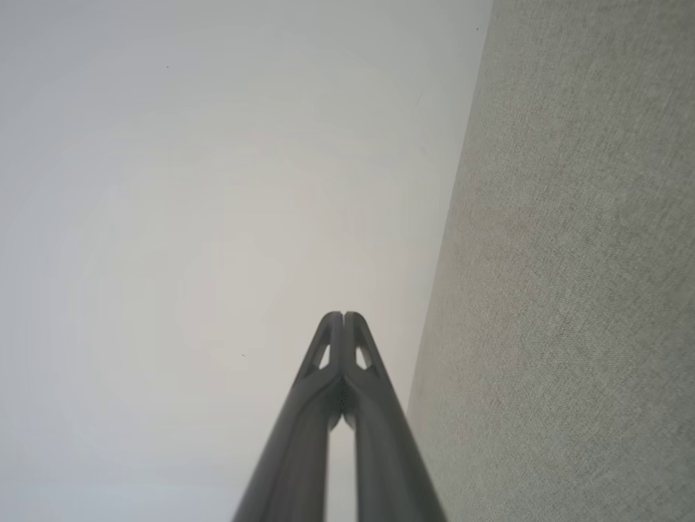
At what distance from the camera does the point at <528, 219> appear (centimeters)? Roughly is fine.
23 cm
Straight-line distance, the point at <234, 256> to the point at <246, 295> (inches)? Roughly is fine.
3 in
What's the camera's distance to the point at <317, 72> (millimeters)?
497 mm
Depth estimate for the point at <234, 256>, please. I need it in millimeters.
620 mm
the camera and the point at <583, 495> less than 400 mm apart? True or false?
True
